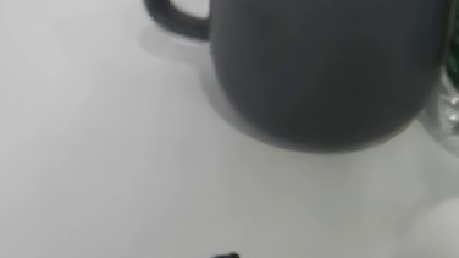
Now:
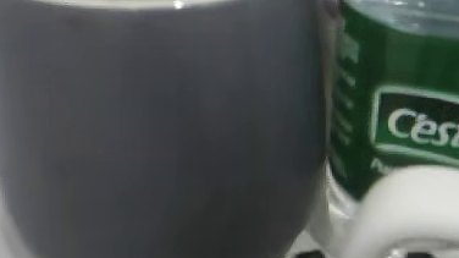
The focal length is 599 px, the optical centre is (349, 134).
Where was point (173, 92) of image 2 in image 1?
out of view
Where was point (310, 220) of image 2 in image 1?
[422, 110]
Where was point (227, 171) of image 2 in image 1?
[369, 49]
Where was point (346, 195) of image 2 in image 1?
[454, 88]
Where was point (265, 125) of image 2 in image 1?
[402, 19]
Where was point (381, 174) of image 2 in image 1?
out of view
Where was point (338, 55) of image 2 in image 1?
out of view
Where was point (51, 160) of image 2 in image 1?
[253, 23]
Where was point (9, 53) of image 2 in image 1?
out of view
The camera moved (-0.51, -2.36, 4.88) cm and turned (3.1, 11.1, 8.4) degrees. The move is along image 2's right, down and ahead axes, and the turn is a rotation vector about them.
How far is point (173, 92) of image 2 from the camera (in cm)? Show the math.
Match in image 1: out of view, so can't triangulate
Depth by eye ≈ 12.6 cm
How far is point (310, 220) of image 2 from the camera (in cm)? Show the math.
Match in image 1: (422, 110)
Lens distortion: small
Without the rotation = (422, 110) rotated by (-3.1, -11.1, -8.4) degrees = (304, 141)
Shift in y = 141 - 220 = -79 px
Pixels from centre = 141 - 134 = 7 px
Depth = (focal length * move down - pixels from centre * move ahead) / shift = (599 * (-2.36) - 7 * 4.88) / (-79) = (-1413.64 - 34.16) / (-79) = -1447.8 / (-79) = 18.3 cm
